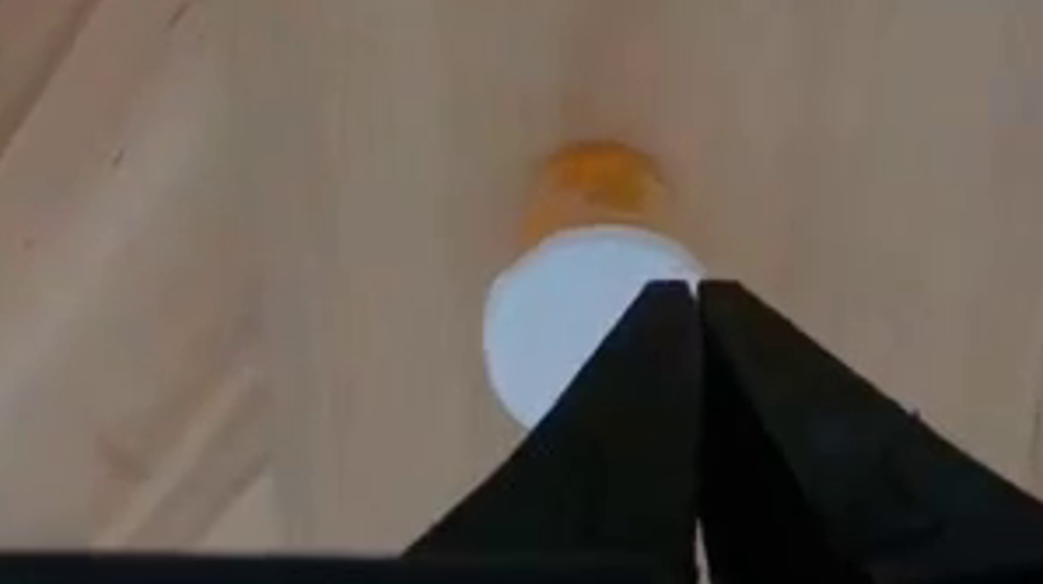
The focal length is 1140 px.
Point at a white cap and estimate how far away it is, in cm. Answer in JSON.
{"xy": [561, 298], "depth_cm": 20.3}
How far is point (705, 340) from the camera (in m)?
0.092
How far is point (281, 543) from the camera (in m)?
0.340
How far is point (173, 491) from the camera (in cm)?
33.8
